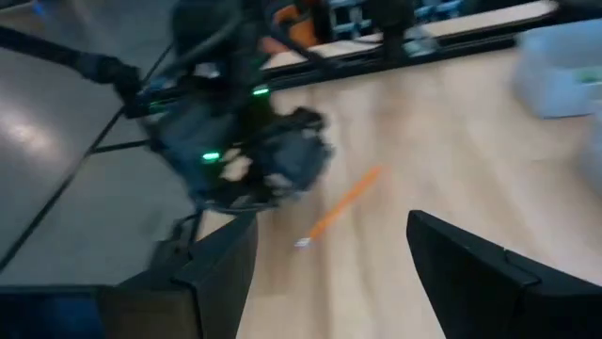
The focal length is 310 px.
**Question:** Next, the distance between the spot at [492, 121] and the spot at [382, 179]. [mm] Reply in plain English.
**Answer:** A string stretched from the spot at [492, 121] to the spot at [382, 179] would measure 209 mm.

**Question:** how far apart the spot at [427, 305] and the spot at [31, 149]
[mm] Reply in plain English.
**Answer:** The spot at [31, 149] lies at a distance from the spot at [427, 305] of about 3163 mm.

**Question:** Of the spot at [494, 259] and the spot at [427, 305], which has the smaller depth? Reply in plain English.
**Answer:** The nearer to the camera, of the spot at [494, 259] and the spot at [427, 305], is the spot at [494, 259].

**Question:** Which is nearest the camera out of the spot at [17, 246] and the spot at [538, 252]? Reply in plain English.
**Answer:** In the comparison between the spot at [17, 246] and the spot at [538, 252], the closer to the camera is the spot at [538, 252].

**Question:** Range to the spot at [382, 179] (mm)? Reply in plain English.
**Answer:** The z-distance from the camera to the spot at [382, 179] is 443 mm.

